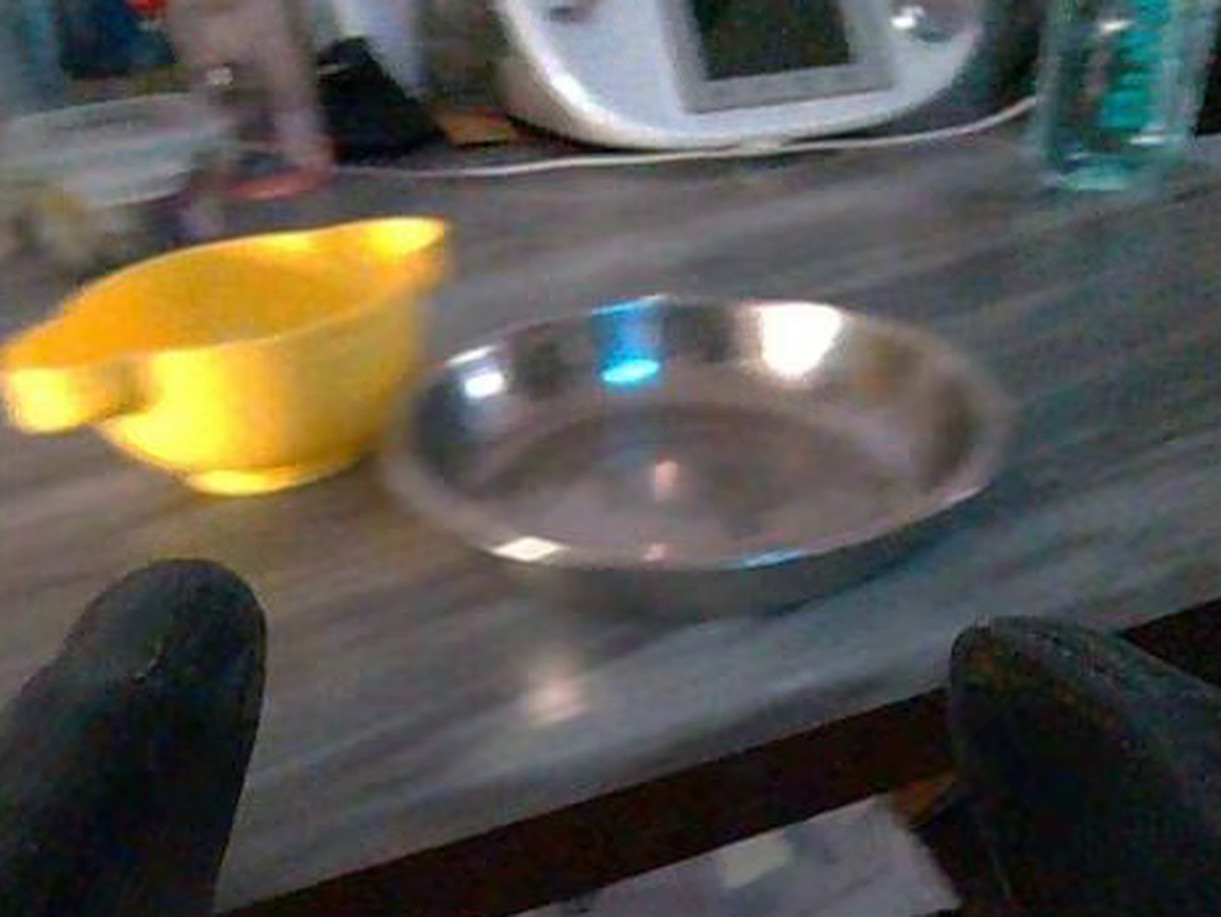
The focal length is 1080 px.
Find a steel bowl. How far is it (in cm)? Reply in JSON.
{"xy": [654, 453], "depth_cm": 31.8}
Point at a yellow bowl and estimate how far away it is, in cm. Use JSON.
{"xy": [249, 360], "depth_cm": 27.8}
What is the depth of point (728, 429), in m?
0.322
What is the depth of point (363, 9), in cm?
68.9
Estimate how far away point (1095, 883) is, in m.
0.077
